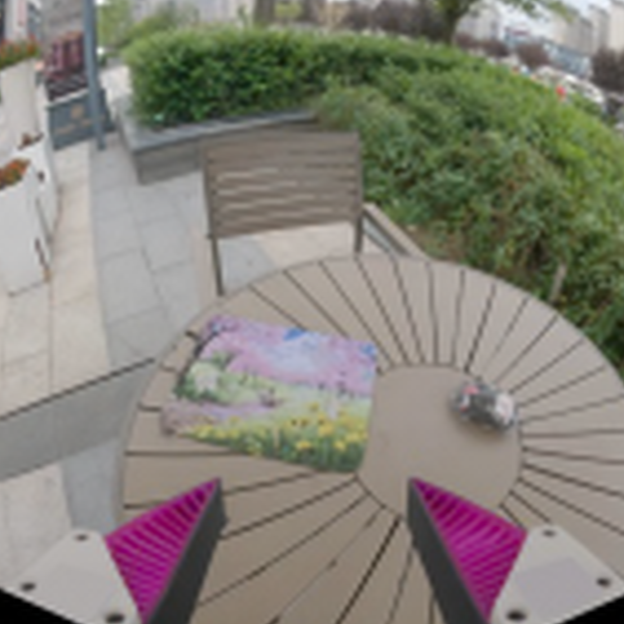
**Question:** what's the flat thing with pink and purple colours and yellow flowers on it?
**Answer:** it's a flat, roughly rectangular piece printed with a colourful garden scene, maybe a cloth or a mat.

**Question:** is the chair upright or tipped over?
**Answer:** the chair is standing upright.

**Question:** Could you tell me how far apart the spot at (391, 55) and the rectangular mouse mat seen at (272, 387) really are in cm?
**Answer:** about 413.9 cm

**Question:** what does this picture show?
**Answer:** a gripper reaches over a round slatted outdoor table holding a colourful floral-printed piece and a small dark and pinkish object, with a chair, paving and green hedges behind it.

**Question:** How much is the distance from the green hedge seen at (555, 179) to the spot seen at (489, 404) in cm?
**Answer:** about 187.3 cm

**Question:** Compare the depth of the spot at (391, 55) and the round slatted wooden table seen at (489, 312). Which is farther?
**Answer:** the spot at (391, 55)

